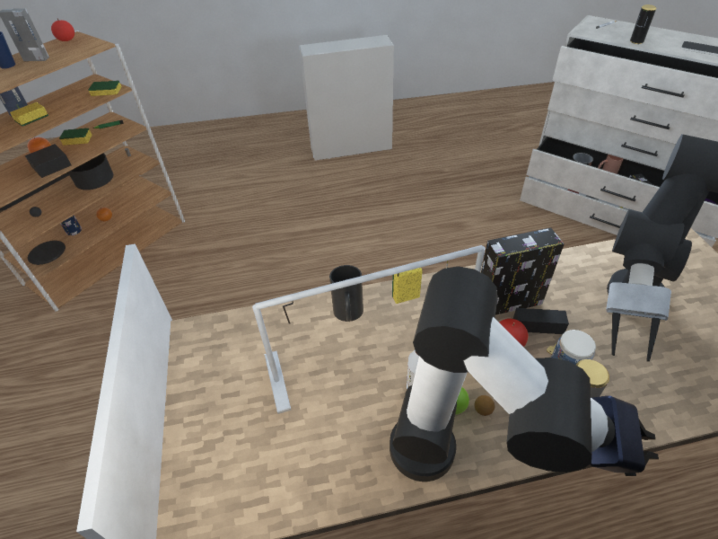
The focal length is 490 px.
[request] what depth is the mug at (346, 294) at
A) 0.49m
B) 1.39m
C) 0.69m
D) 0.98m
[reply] D
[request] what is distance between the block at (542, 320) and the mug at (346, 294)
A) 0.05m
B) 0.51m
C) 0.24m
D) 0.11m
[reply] B
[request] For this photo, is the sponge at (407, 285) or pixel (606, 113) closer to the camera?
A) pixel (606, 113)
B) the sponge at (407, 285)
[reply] B
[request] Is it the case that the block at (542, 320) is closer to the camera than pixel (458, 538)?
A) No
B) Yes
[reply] B
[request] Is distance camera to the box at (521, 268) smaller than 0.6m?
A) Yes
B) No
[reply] B
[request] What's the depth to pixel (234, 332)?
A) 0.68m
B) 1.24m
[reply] B
